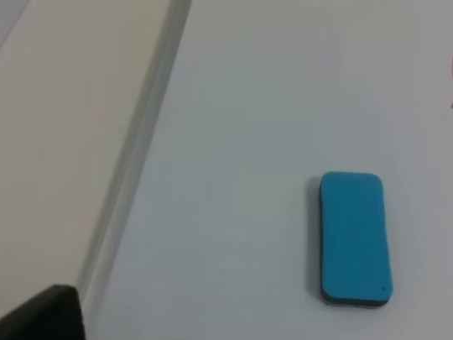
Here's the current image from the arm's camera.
Operator: How much jaw opening does the eraser at (353, 237) require in centimetres?
Robot: 4.8
Operator: Kindly provide the distance between the whiteboard at (236, 168) and the tabletop at (51, 127). (in centimetres)
Robot: 15.6
Operator: If I'm looking through this camera, how far away is the whiteboard at (236, 168) in centimetres?
Robot: 41.3
